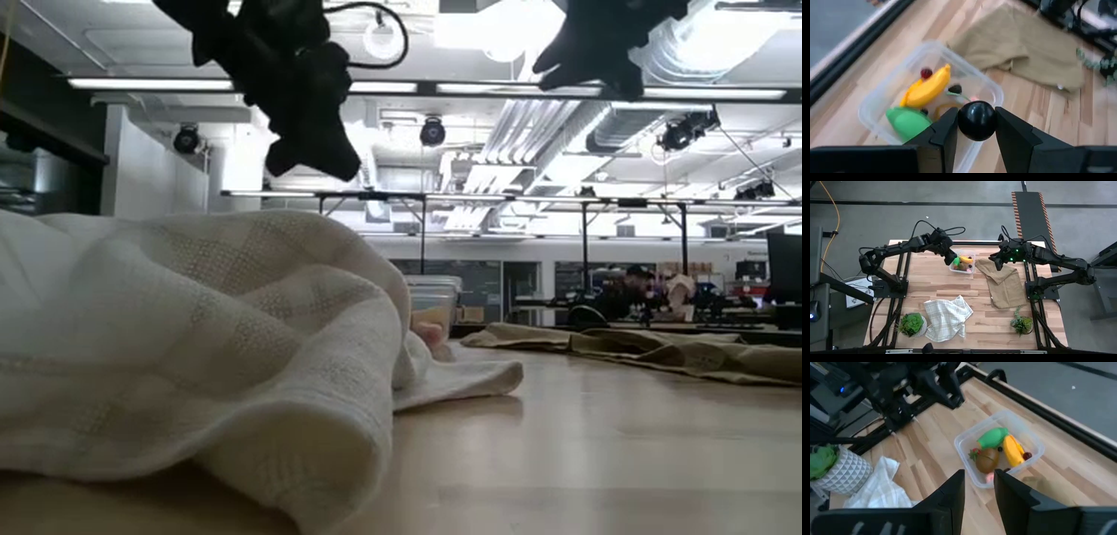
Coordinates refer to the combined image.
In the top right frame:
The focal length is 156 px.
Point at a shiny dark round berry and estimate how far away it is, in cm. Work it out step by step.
Position in the image: (976, 120)
Edges: (977, 100), (977, 140)
Size in pixels = 140 − 100 = 40 px
Actual size ≈ 2.5 cm
Distance = focal length × actual size / size in pixels = 156 × 2.5 / 40 = 9.8 cm
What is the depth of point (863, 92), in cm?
26.8
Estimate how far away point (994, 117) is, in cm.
9.8
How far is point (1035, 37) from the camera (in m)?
0.453
